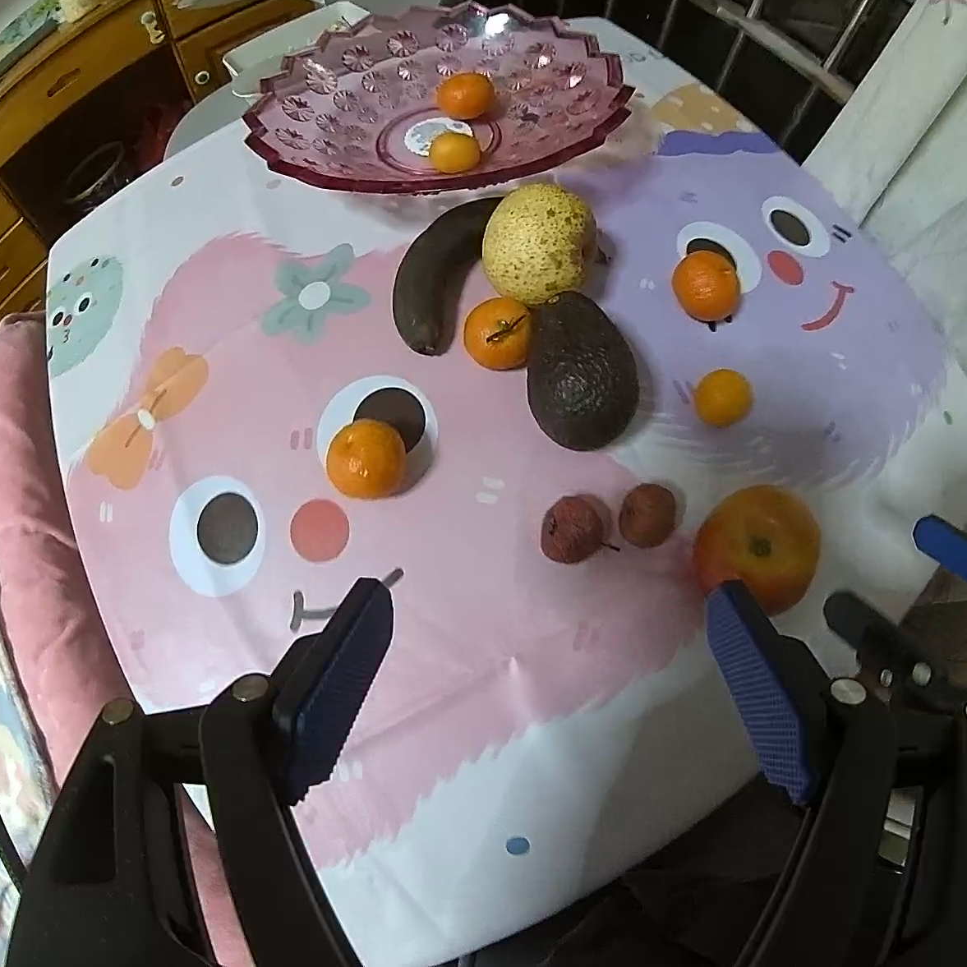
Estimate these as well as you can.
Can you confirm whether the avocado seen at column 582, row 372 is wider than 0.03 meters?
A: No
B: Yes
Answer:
B: Yes
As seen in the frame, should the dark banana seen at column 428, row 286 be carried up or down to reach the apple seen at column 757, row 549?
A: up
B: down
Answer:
B: down
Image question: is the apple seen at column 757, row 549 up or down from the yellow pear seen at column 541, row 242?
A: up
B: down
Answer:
B: down
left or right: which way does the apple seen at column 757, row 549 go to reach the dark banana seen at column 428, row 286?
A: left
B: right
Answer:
A: left
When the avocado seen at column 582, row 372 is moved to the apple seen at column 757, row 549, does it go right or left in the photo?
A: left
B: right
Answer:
B: right
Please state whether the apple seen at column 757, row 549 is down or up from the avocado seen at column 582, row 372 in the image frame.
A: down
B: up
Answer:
A: down
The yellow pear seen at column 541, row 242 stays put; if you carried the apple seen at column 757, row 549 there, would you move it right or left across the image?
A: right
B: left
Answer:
B: left
